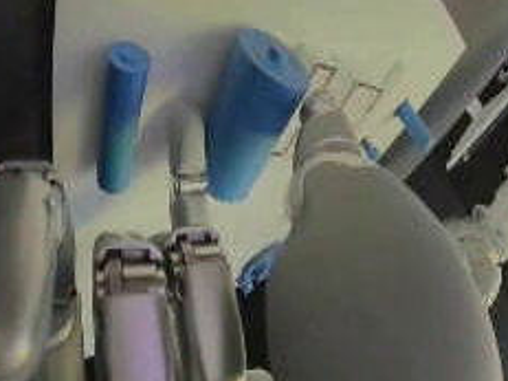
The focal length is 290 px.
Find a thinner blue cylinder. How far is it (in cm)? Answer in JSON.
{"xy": [122, 113], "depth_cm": 9.1}
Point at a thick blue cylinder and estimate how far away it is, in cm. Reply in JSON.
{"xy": [254, 109], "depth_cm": 11.1}
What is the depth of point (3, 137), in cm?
8.8
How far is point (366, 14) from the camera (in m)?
0.146
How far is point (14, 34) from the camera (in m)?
0.069
